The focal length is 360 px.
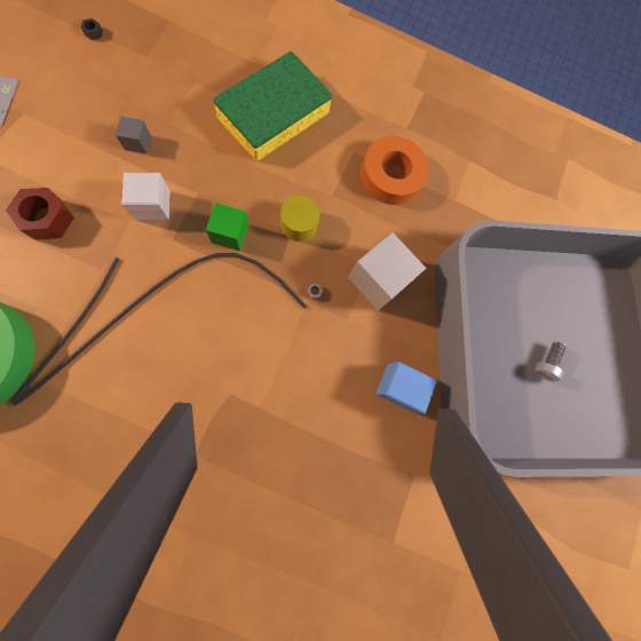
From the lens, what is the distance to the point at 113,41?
0.371 m

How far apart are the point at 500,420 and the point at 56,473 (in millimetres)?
386

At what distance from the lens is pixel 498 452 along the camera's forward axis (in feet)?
1.075

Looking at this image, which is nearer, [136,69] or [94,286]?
[94,286]

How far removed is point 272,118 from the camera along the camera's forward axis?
34.5 cm

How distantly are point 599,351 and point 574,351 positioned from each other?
0.028m

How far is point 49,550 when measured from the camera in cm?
27.6

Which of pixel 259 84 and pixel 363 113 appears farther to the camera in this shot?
pixel 363 113

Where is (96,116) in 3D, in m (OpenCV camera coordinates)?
(-0.222, -0.203, 0.352)

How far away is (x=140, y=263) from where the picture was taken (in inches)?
12.92

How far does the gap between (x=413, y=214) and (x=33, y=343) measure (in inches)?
14.64

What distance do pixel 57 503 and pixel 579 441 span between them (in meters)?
0.461

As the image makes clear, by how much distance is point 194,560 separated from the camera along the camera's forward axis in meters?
0.286

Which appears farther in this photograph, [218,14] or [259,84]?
[218,14]

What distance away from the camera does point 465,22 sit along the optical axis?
1.457m

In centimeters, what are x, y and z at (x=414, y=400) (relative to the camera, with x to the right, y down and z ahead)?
(7.9, 6.7, 29.9)

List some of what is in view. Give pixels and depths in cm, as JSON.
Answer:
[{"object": "nut", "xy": [314, 286], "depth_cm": 33.7}, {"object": "block", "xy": [406, 387], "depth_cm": 30.0}, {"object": "cube", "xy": [145, 196], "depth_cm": 31.0}, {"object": "cylinder", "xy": [299, 218], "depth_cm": 33.1}, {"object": "bolt", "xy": [552, 363], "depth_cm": 33.3}]

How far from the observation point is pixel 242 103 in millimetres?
345
